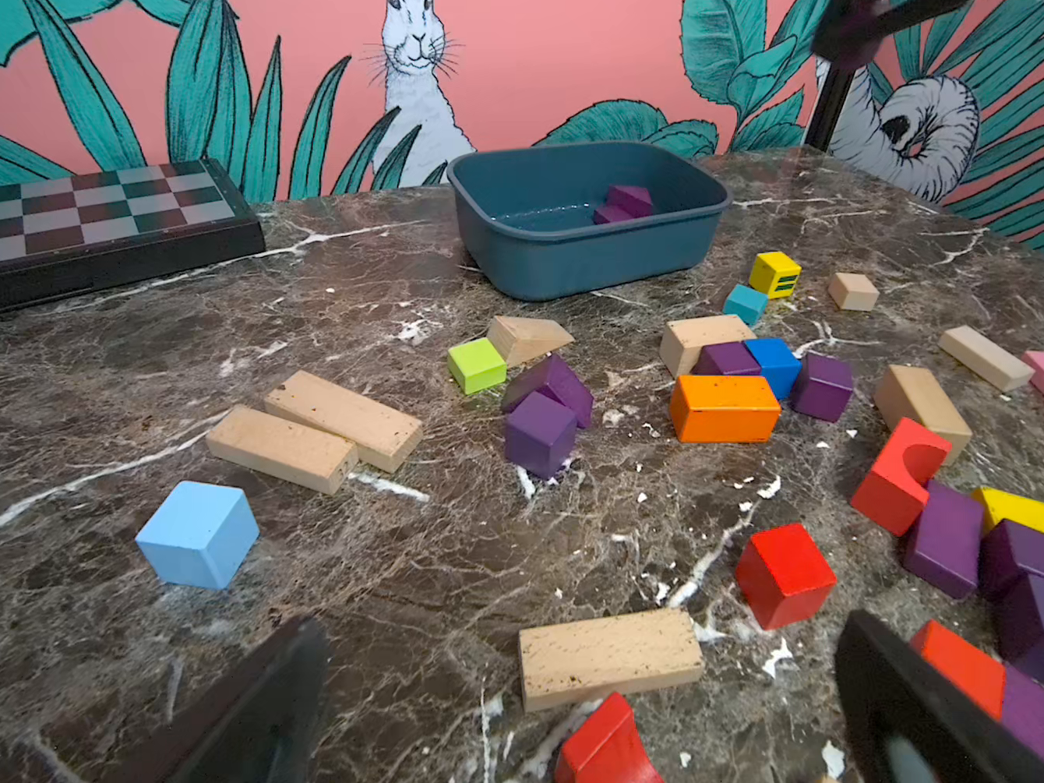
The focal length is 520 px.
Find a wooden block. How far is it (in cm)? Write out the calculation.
Pixel: (634, 653)
Endpoints: (522, 671), (696, 640)
Apparent span = √((696 - 522)² + (671 - 640)²) = 177 px
True span ≈ 7.3 cm
Distance = focal length × true span / apparent span = 520 × 7.3 / 177 = 21.4 cm
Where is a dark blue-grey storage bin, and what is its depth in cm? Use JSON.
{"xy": [530, 195], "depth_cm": 55.3}
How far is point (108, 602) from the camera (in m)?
0.222
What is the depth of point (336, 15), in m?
0.496
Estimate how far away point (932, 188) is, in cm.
76.2
